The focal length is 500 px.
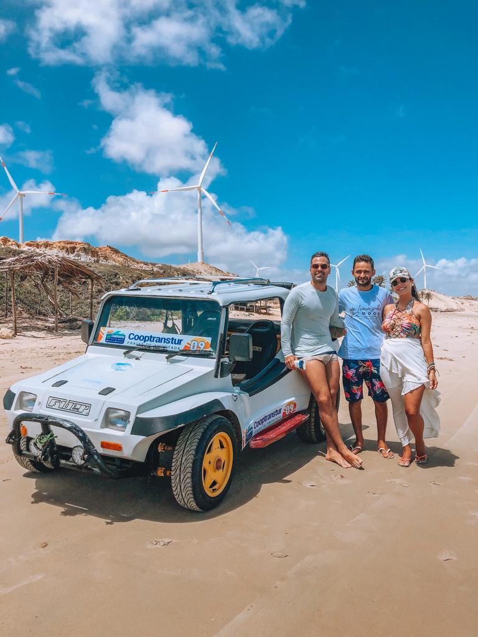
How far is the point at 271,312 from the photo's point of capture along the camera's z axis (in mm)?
5805

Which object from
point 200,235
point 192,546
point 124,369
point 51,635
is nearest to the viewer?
point 51,635

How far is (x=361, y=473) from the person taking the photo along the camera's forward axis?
4801mm

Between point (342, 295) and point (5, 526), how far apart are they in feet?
12.4

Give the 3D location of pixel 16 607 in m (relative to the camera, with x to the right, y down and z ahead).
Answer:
(-1.24, 1.62, 2.77)

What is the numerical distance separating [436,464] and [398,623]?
267cm

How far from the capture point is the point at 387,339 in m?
4.97

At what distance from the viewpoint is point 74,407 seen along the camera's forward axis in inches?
148

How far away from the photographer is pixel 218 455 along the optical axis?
4020mm

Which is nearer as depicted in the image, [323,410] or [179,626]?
[179,626]

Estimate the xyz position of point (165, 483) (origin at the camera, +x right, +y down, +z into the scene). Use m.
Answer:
(-0.66, 1.49, 4.45)

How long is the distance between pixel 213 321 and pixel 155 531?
1.78 metres

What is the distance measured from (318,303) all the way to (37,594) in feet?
11.0

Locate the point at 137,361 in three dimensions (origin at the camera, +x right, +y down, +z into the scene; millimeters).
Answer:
(-903, 386, 4422)

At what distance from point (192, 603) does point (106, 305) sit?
2.95 metres

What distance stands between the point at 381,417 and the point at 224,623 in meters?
3.18

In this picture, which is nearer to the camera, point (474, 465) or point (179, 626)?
point (179, 626)

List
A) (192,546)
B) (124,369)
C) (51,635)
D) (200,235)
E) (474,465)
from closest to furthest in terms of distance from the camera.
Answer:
1. (51,635)
2. (192,546)
3. (124,369)
4. (474,465)
5. (200,235)

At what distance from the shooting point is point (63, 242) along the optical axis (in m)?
54.2

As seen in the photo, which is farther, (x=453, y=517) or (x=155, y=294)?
(x=155, y=294)

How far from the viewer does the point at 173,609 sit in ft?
9.01

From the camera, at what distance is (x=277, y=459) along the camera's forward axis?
5195mm

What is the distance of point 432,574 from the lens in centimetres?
309
